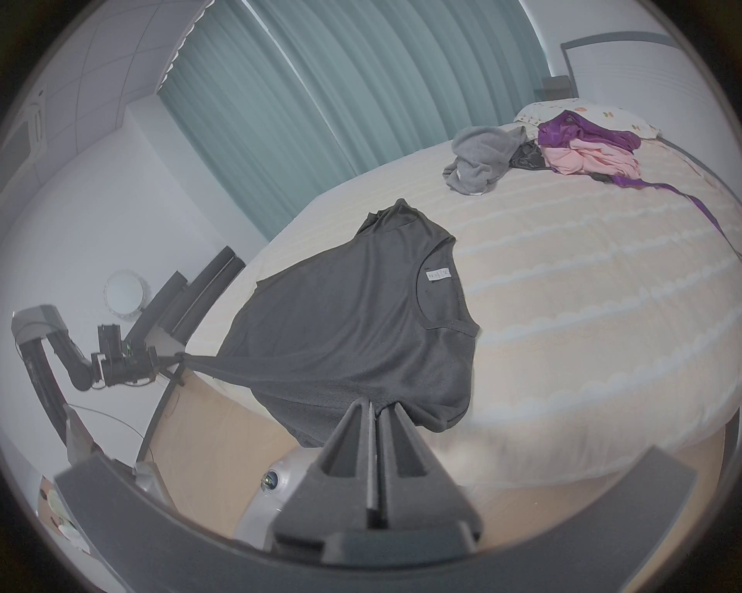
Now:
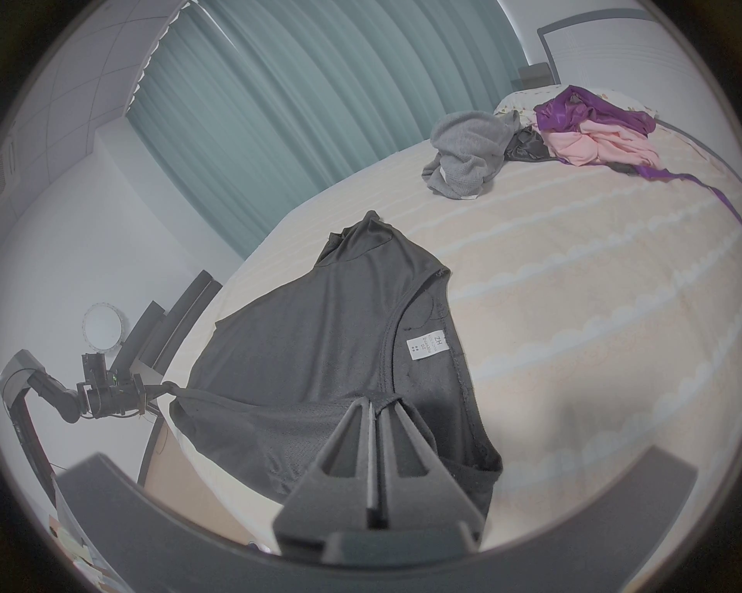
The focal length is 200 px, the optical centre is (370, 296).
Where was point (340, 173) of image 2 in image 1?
[365, 164]
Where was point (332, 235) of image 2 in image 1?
[370, 215]
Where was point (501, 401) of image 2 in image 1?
[480, 301]
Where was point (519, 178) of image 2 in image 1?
[516, 181]
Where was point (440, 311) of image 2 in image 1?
[447, 260]
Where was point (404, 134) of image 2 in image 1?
[429, 132]
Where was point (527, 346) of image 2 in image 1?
[497, 276]
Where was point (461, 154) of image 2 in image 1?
[472, 161]
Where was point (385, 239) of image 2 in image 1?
[411, 219]
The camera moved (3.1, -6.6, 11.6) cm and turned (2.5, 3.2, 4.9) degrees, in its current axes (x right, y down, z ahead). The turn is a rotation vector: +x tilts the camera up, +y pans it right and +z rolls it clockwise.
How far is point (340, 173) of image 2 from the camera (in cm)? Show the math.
In image 1: (365, 164)
Lens distortion: too large to triangulate
Depth by eye: about 140.7 cm
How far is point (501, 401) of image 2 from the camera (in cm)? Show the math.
In image 1: (480, 301)
Lens distortion: too large to triangulate
Depth by eye: about 11.0 cm
